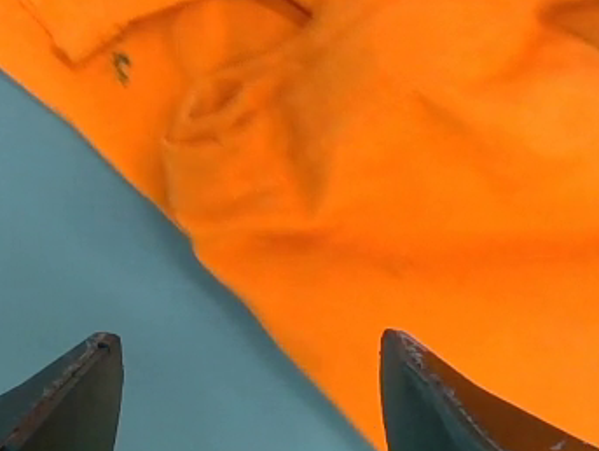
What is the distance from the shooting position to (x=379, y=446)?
210 mm

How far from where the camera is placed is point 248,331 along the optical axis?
0.716 ft

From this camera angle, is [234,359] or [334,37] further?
[234,359]

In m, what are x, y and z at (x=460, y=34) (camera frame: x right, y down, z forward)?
(0.043, -0.052, 0.191)

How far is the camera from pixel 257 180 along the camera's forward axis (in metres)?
0.203

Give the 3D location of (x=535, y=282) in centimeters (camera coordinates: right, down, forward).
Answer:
(6.9, 1.7, 20.7)

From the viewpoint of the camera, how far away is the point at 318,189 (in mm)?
196

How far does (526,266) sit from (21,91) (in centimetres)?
16.8

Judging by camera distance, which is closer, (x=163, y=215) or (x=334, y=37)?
(x=334, y=37)

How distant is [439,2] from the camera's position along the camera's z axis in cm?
19.1

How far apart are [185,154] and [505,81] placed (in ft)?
0.306

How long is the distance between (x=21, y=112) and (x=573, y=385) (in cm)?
19.2

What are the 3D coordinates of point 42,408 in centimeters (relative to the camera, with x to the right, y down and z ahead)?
(-3.7, 2.7, 9.5)

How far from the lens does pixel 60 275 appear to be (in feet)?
0.718

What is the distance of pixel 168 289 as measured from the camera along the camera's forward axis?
219 millimetres

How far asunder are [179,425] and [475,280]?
0.105 m

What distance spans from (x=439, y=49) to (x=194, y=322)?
0.110 metres

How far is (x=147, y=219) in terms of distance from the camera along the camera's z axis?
219 millimetres

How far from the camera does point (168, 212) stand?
217mm
